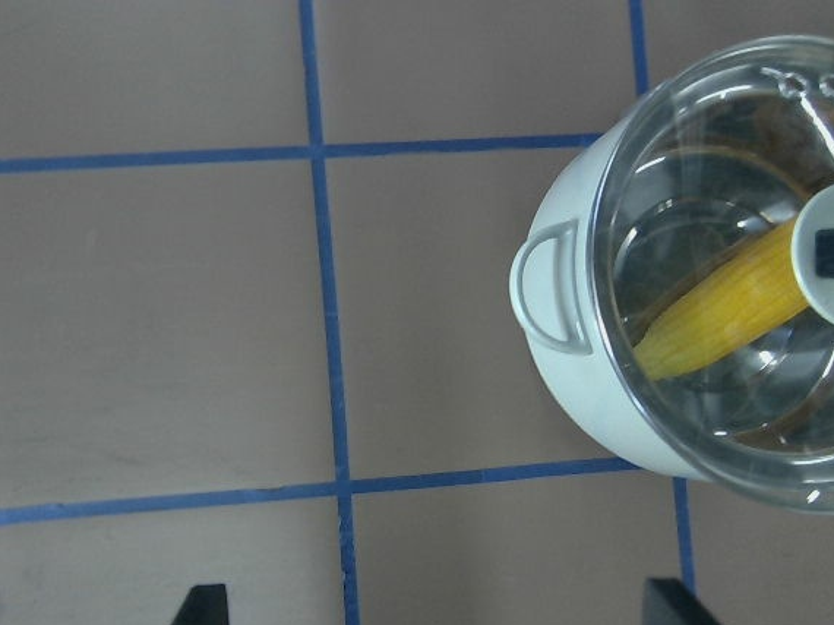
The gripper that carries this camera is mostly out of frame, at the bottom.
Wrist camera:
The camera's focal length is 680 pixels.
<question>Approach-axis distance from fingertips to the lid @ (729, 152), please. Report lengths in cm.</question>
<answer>27.5 centimetres</answer>
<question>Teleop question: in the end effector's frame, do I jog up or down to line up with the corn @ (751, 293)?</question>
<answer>up</answer>
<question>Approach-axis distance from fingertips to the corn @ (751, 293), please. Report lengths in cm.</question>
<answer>24.2 centimetres</answer>
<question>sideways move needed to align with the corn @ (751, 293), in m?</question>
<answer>right 0.206 metres</answer>
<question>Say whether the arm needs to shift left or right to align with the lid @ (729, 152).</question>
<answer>right</answer>
